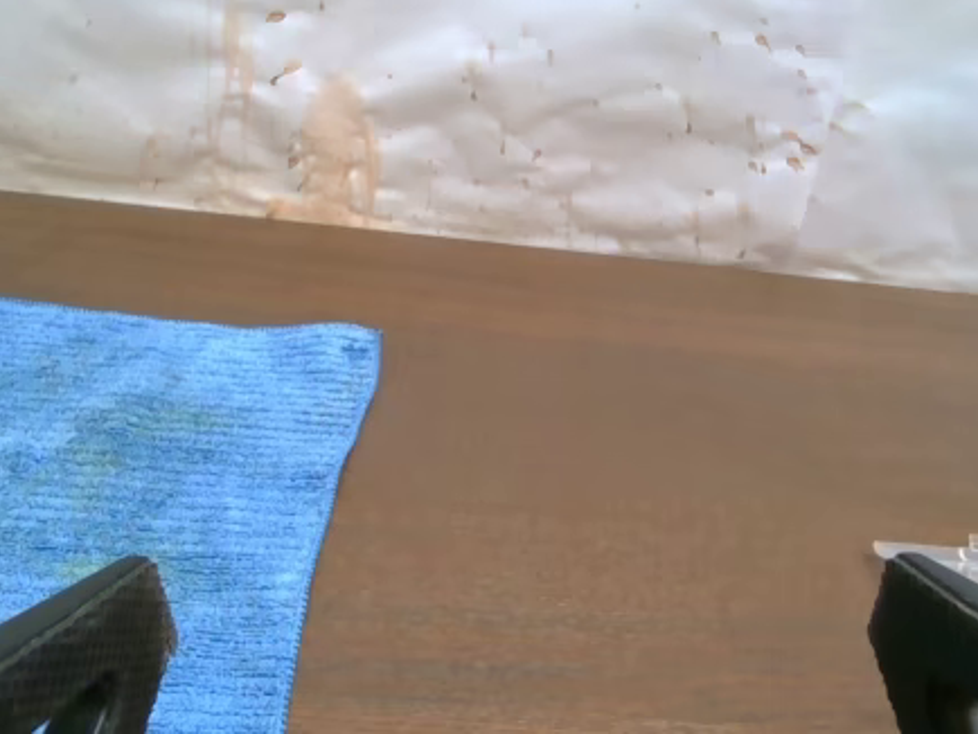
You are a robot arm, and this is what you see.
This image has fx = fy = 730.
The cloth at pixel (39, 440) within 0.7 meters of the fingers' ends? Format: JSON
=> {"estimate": true}
